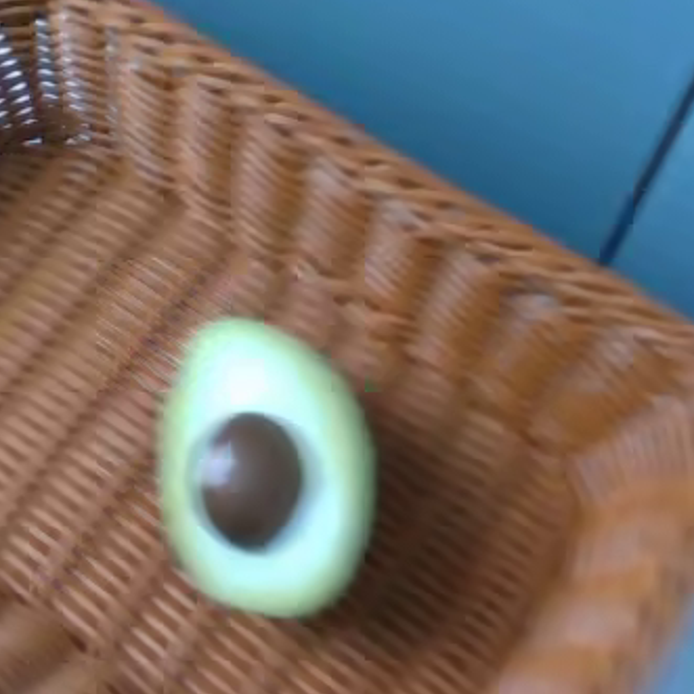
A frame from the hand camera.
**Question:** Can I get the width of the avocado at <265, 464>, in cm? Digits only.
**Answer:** 6.6

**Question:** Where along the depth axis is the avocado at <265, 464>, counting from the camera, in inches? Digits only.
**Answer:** 14.2

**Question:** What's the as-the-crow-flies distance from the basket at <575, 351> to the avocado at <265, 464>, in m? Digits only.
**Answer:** 0.103

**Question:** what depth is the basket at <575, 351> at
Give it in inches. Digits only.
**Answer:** 15.5

